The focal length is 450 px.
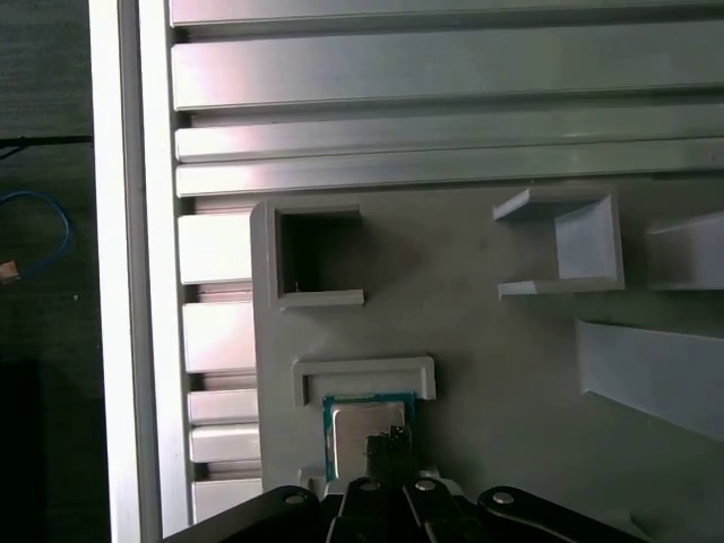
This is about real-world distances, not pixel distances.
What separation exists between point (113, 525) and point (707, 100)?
33.8 cm

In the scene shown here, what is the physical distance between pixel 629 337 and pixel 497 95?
12.1 centimetres

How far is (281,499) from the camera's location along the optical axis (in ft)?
0.336

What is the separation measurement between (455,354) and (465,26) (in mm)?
153

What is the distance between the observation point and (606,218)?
161mm

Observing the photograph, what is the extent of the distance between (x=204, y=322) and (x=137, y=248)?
0.047m

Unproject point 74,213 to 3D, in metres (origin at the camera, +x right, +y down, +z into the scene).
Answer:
(-0.690, -0.153, 1.059)

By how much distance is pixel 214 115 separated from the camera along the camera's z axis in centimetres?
20.7

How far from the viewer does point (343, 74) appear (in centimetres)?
20.5

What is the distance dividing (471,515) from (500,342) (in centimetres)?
10.3

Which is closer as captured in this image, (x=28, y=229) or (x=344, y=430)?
(x=344, y=430)

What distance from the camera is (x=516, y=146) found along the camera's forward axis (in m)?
0.207

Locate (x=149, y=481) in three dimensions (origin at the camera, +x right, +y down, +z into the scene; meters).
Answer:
(-0.096, 0.092, 0.200)

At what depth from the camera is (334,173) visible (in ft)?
0.669

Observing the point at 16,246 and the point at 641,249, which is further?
the point at 16,246

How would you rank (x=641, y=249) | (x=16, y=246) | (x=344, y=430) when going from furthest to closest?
1. (x=16, y=246)
2. (x=641, y=249)
3. (x=344, y=430)

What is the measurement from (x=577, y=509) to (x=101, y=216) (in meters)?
0.250

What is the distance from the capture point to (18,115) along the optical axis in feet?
3.513

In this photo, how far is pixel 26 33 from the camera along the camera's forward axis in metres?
1.078

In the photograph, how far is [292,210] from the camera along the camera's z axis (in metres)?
0.159

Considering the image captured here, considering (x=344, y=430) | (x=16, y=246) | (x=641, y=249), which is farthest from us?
(x=16, y=246)

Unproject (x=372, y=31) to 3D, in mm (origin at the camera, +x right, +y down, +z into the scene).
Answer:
(5, -116, 209)
